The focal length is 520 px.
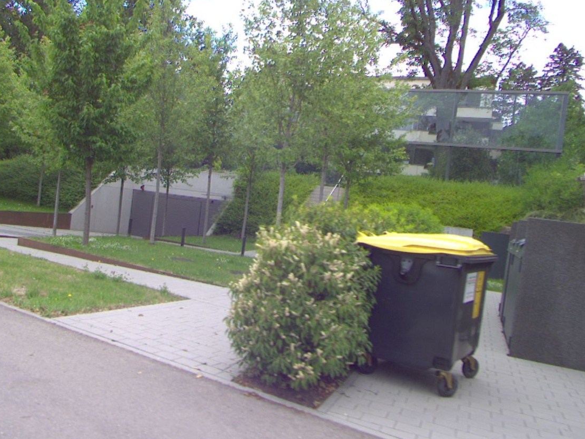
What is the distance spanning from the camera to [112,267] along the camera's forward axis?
10.3 metres

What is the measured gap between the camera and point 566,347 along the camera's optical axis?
21.3 feet

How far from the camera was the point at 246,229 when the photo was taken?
67.9ft

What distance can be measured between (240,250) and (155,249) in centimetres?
385

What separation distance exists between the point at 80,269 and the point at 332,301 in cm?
647

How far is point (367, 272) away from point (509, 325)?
4.24 meters

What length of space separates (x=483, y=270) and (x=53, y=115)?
30.6 feet

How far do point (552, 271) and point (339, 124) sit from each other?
22.4 ft

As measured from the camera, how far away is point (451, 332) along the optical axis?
14.8 ft

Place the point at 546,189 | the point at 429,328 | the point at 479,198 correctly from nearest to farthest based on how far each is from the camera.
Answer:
1. the point at 429,328
2. the point at 546,189
3. the point at 479,198

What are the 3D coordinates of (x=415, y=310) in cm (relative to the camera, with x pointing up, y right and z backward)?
(-75, 105, -466)

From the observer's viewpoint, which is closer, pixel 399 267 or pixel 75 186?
pixel 399 267

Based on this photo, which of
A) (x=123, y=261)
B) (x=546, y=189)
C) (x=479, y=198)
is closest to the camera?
(x=123, y=261)

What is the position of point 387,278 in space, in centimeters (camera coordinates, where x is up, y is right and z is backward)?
(-51, 84, -480)

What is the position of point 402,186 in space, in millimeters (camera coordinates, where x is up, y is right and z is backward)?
(1277, 4371, -21692)

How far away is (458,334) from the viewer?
4514 millimetres

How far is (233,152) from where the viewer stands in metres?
18.4

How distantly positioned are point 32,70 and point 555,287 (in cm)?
1068

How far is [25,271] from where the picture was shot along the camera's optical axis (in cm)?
785

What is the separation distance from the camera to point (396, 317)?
4743 millimetres

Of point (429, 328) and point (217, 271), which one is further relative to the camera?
point (217, 271)

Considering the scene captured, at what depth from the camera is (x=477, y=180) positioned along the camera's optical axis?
2193cm

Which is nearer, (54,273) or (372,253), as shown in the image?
(372,253)
